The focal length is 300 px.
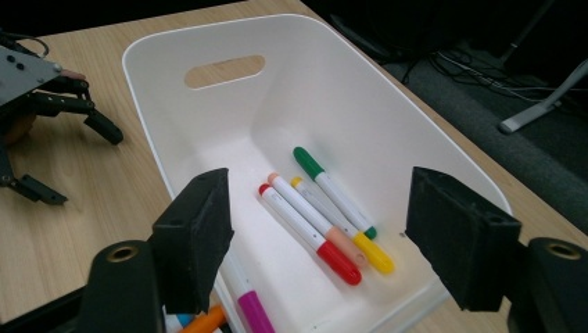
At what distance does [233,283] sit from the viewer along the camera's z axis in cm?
26.6

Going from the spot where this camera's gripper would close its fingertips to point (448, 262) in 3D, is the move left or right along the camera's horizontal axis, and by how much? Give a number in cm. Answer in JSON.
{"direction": "right", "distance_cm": 3.2}

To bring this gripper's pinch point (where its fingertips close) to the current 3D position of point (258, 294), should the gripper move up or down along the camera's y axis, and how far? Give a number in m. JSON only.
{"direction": "down", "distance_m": 0.108}

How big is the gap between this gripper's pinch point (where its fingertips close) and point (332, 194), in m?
0.220

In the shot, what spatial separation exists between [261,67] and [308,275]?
1.054 feet

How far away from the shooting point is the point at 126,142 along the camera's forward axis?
352 mm

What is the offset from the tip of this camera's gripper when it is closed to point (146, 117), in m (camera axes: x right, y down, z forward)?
(-0.129, -0.047, 0.134)

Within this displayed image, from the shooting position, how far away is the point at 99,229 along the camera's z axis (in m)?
0.287

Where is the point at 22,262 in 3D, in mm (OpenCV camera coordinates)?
(-236, 84, 261)

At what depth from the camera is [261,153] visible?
0.362 m

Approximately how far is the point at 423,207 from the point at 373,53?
174.2 centimetres

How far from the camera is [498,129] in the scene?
1.481 meters

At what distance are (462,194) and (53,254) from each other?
329 mm

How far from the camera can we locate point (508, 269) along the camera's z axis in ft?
0.223

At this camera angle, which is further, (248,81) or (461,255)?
(248,81)

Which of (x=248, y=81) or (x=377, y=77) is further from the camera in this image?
(x=248, y=81)

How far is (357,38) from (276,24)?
60.29 inches

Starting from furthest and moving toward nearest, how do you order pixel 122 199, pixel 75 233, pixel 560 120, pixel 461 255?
pixel 560 120
pixel 122 199
pixel 75 233
pixel 461 255

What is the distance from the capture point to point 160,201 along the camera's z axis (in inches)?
12.32

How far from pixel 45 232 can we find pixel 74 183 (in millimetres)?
54

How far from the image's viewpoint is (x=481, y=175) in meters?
0.198

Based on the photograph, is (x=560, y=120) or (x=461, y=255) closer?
(x=461, y=255)

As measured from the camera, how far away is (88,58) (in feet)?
1.393

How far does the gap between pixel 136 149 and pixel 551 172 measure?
1680mm

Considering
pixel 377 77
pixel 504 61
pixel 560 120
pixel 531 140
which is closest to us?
pixel 377 77

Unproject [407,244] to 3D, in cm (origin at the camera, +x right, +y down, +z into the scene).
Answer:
(10.6, 7.3, 28.0)

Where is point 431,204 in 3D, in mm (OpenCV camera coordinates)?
(39, 11, 85)
